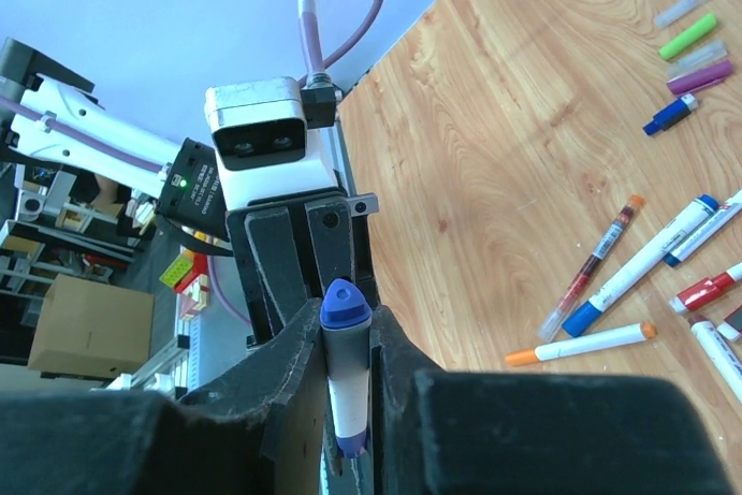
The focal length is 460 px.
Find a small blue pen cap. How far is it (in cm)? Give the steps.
Location: (345, 306)
Edges: (320, 315), (362, 294)
Size in pixels = √((362 − 320)² + (315 − 294)²) = 47 px
Physical size ≈ 1.3 cm
Distance from the camera = focal length × physical size / size in pixels = 460 × 1.3 / 47 = 12.7 cm
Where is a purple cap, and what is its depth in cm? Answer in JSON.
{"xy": [709, 75], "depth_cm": 35.8}
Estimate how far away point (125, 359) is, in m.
3.271
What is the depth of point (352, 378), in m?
0.140
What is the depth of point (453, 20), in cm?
62.1
